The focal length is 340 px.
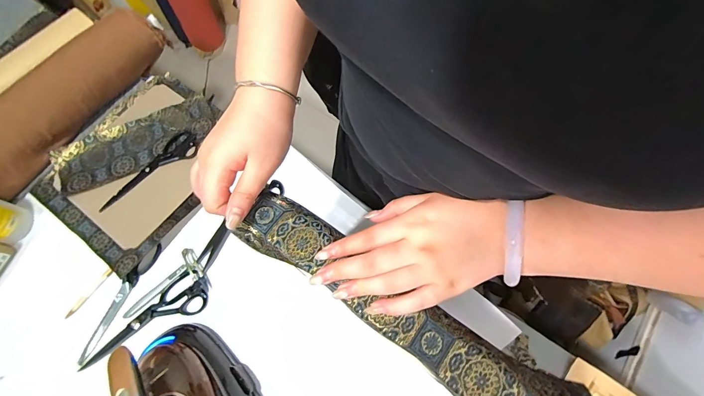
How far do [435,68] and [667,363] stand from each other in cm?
101.8

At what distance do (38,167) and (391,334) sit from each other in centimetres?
84.9

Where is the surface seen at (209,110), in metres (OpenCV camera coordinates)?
(-0.336, -0.207, 0.801)

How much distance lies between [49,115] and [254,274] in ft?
1.840

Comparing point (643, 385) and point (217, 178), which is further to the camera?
point (643, 385)

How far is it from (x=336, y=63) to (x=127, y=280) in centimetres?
56.4

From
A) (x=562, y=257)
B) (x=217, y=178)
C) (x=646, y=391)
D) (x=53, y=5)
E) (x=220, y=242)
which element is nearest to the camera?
(x=562, y=257)

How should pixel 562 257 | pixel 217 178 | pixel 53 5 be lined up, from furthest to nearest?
pixel 53 5 → pixel 217 178 → pixel 562 257

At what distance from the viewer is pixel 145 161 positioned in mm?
755

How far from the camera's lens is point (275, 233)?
32.3 centimetres

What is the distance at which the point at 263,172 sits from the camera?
30.7cm

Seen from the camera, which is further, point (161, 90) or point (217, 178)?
point (161, 90)

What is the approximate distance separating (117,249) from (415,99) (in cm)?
70.6

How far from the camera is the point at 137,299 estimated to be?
64.5 cm

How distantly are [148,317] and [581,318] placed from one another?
114.6 cm

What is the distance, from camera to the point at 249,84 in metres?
0.315

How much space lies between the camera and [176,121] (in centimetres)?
78.8

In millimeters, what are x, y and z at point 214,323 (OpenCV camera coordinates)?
(-255, 233, 630)

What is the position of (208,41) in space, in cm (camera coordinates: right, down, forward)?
(-78.7, -85.8, 185.6)

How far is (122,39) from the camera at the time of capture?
0.783 meters

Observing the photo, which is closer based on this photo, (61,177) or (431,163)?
(431,163)

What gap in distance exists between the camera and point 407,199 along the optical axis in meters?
0.328

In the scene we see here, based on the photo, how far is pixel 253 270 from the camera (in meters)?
0.673
